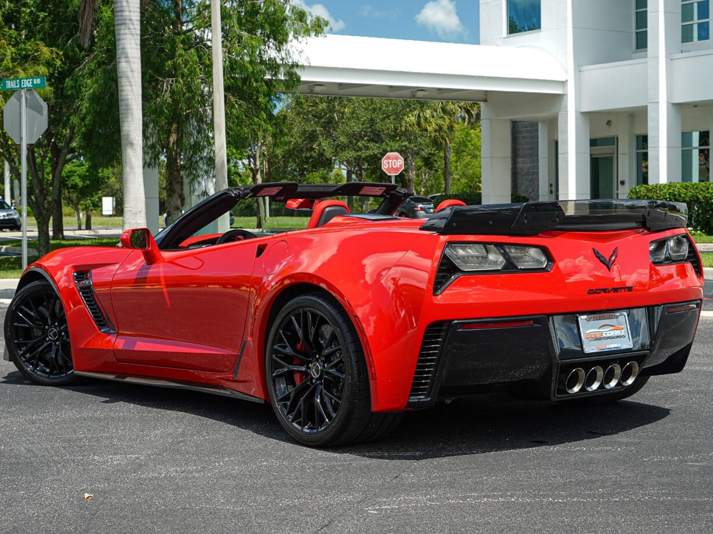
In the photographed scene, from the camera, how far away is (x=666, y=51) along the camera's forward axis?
102ft

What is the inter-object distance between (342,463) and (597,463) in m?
1.20

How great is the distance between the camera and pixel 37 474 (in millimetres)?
4786

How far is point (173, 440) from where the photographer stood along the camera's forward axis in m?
5.44

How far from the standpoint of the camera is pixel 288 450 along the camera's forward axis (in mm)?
5153

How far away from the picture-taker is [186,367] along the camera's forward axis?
19.6 ft

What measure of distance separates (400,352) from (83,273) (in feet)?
9.57

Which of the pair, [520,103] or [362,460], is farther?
[520,103]

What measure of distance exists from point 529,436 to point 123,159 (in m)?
13.2

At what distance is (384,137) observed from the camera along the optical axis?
190ft

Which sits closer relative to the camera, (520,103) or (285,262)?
(285,262)

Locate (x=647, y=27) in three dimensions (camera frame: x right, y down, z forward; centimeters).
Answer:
(943, -777, 3315)

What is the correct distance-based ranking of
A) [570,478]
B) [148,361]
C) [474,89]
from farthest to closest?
[474,89] > [148,361] > [570,478]

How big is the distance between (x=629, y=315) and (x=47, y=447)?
10.1 ft

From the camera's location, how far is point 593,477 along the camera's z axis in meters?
4.53

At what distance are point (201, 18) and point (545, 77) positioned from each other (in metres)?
15.5

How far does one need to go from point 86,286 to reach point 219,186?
13.2 m

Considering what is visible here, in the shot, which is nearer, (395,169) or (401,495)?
(401,495)

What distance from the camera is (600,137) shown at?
124 feet

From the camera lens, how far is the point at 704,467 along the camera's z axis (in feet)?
15.4

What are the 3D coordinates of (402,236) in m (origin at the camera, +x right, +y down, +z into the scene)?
(0.22, -0.14, 4.82)

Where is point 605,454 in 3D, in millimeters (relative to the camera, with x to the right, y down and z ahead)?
(1206, 908, 4942)

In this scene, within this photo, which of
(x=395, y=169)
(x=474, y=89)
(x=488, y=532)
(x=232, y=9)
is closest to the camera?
(x=488, y=532)
